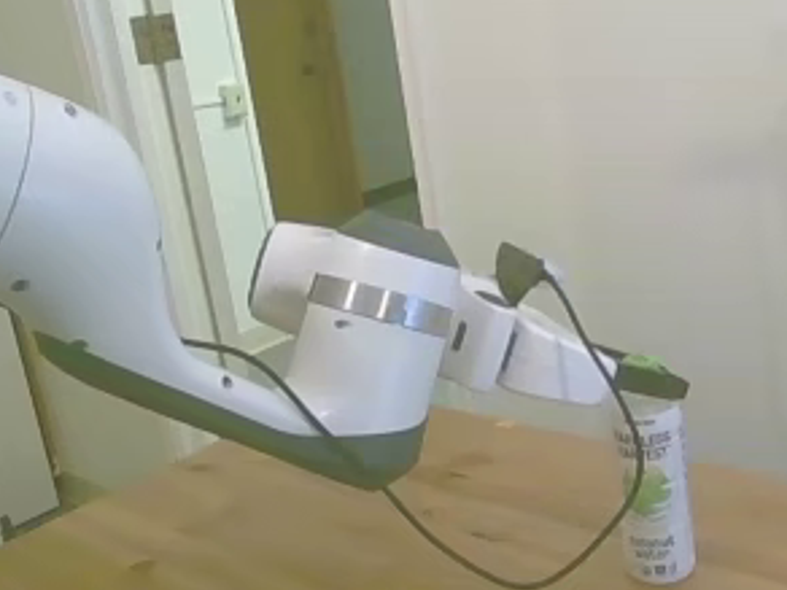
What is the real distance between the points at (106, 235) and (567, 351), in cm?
33.4
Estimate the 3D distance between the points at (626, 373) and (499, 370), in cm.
12.6
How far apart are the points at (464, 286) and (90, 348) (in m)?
0.295
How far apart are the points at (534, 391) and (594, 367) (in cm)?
4.5
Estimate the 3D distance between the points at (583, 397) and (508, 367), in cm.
5.8
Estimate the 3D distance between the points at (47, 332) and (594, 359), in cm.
36.2
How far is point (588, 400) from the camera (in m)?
0.755
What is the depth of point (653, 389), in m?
0.848
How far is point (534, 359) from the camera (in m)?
0.746
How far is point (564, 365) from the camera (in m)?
0.748
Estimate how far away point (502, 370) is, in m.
0.755
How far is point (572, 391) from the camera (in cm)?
75.2
